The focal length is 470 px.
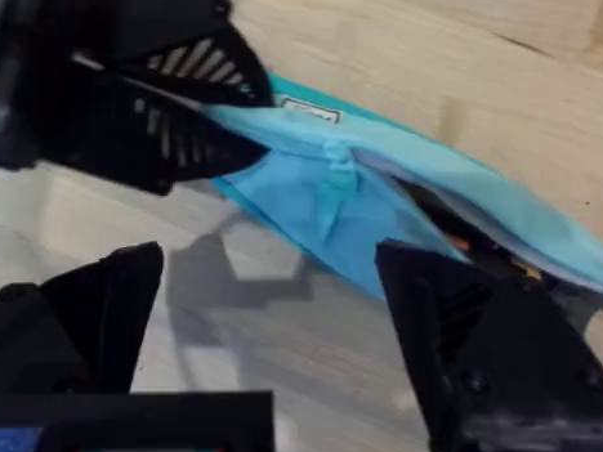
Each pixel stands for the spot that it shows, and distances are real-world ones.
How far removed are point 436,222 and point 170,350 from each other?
0.597 feet

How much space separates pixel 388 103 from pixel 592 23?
0.419 feet

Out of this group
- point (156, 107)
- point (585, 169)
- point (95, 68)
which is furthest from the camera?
point (585, 169)

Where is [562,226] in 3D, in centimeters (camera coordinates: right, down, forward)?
(12.1, 0.0, 22.9)

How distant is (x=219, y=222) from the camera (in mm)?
299

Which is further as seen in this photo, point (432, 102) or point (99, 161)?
point (432, 102)

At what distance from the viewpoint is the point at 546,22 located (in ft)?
0.965

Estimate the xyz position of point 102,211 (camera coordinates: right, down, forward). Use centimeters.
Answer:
(-13.1, -0.9, 30.1)

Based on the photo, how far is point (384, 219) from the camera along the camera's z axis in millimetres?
237

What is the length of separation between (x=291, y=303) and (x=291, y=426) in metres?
0.078

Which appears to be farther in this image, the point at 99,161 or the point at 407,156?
the point at 407,156

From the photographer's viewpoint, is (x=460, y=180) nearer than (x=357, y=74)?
Yes

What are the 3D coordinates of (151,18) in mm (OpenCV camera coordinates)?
(-59, -82, 180)

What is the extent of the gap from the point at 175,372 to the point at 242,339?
0.049 metres

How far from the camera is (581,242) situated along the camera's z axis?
226 millimetres

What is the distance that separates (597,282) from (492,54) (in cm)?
15.0

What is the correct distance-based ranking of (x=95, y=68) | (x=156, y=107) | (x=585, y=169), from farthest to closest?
(x=585, y=169) > (x=156, y=107) > (x=95, y=68)

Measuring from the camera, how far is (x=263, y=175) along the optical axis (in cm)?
25.5

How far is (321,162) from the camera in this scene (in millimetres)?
231

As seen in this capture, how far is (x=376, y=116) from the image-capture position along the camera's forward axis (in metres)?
0.272

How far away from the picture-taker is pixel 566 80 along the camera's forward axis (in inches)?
11.58

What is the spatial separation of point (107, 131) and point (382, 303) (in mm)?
191

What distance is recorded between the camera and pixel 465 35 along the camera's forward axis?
0.969 ft
